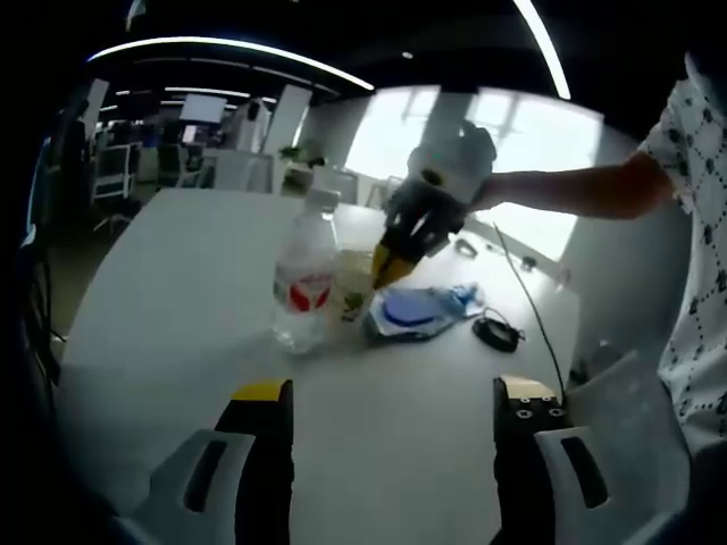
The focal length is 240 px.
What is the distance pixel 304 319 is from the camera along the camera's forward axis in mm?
233

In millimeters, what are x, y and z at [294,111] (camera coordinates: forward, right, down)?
(4168, -2063, -3778)

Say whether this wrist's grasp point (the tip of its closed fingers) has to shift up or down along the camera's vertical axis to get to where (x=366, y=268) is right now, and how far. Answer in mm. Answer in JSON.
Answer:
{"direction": "up", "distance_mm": 63}

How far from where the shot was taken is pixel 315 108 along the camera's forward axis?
4924 millimetres

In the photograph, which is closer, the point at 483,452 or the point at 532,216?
the point at 483,452

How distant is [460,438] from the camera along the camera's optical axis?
0.21m

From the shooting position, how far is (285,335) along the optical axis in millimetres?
239

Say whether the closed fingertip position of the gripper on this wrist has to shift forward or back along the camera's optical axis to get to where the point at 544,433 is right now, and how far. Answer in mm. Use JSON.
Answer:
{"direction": "back", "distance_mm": 68}

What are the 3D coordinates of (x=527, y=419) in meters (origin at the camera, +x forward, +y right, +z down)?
(0.068, 0.053, 0.052)

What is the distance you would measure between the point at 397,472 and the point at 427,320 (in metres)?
0.28

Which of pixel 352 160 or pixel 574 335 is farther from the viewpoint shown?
pixel 352 160

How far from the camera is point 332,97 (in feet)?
14.43

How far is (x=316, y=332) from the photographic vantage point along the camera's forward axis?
262 millimetres

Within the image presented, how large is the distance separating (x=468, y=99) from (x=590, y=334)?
10.512 feet

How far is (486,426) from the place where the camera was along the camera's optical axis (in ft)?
0.77

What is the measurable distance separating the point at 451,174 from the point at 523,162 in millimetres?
2716

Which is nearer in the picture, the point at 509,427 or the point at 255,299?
the point at 509,427

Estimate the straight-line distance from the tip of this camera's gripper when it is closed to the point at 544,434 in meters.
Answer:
0.09

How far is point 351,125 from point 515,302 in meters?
4.65

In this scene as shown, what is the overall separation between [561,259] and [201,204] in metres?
2.71

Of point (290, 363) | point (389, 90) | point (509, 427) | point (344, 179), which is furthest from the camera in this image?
point (389, 90)

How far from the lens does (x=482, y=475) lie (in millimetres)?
169

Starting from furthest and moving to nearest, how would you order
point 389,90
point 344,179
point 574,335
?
point 389,90
point 344,179
point 574,335

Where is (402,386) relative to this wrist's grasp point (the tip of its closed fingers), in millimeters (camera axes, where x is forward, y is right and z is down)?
(140, 22, 75)

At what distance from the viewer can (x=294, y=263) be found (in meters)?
0.21

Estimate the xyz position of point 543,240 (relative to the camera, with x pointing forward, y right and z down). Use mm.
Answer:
(2085, 1622, -408)

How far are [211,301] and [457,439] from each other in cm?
34.7
